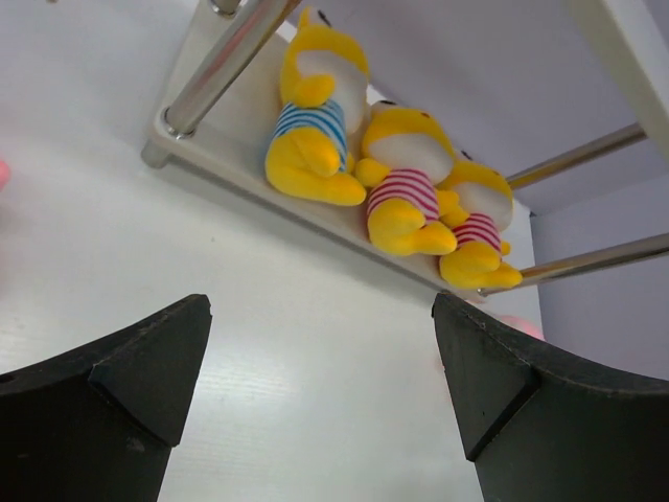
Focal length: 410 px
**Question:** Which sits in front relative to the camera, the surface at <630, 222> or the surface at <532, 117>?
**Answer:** the surface at <532, 117>

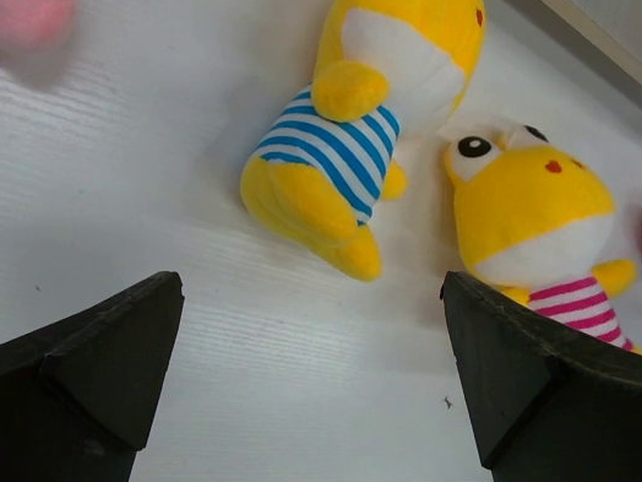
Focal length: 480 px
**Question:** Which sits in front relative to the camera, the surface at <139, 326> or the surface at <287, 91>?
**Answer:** the surface at <139, 326>

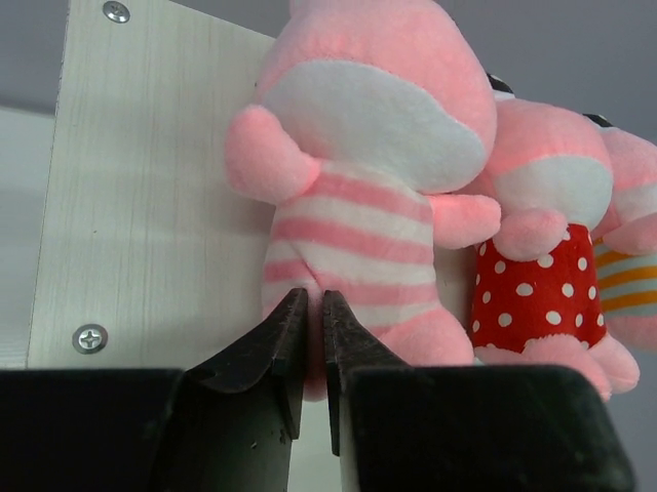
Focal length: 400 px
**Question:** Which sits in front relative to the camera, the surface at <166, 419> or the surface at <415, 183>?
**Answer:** the surface at <166, 419>

